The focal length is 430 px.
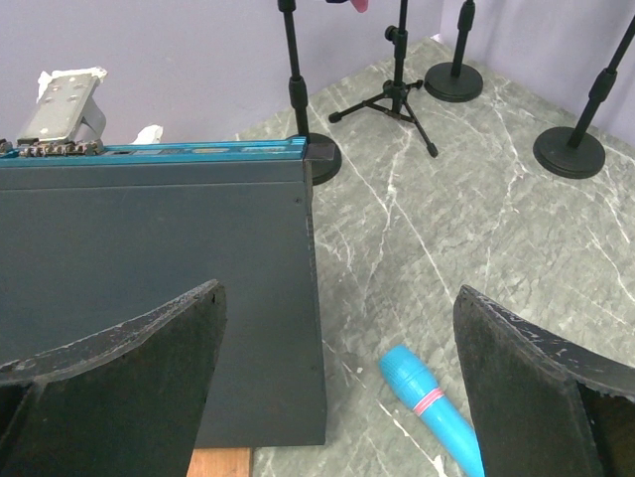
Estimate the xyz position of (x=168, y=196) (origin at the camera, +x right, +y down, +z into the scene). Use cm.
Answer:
(-10.3, -2.9, 30.9)

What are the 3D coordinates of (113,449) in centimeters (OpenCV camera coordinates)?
(-3.8, 4.0, 8.4)

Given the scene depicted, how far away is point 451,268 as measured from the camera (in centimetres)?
55.5

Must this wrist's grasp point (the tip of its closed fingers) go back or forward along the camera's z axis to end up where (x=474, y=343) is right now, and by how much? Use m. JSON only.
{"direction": "back", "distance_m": 0.031}

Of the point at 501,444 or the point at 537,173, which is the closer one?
the point at 501,444

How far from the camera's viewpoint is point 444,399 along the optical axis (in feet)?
1.39

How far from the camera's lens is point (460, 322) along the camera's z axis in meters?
0.13

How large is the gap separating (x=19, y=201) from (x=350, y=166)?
0.46 metres

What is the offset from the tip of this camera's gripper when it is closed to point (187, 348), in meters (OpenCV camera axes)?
(-0.042, 0.011, -0.032)

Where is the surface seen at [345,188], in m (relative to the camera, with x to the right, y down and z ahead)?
(0.045, -0.077, 0.657)

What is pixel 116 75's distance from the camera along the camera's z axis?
58.3cm

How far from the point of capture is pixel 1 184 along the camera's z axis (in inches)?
12.34

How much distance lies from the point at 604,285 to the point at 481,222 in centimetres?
17.8

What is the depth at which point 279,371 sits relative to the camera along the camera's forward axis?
1.241 feet

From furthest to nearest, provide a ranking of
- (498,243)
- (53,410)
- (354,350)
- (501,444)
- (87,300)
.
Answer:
(498,243) > (354,350) > (87,300) > (501,444) > (53,410)

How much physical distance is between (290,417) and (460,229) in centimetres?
34.7

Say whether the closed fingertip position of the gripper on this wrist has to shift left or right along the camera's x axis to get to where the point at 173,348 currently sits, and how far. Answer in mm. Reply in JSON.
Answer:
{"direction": "left", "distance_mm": 43}

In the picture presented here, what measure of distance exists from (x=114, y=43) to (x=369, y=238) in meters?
0.41

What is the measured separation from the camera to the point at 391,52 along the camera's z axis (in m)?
0.87

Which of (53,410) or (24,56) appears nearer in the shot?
(53,410)

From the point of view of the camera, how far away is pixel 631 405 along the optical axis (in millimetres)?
50

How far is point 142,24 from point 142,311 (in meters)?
0.40

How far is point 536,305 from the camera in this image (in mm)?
512

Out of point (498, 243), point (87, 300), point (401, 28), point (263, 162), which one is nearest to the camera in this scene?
point (263, 162)

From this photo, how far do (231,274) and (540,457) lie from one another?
0.923 ft

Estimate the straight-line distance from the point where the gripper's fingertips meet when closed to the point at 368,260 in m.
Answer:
0.43
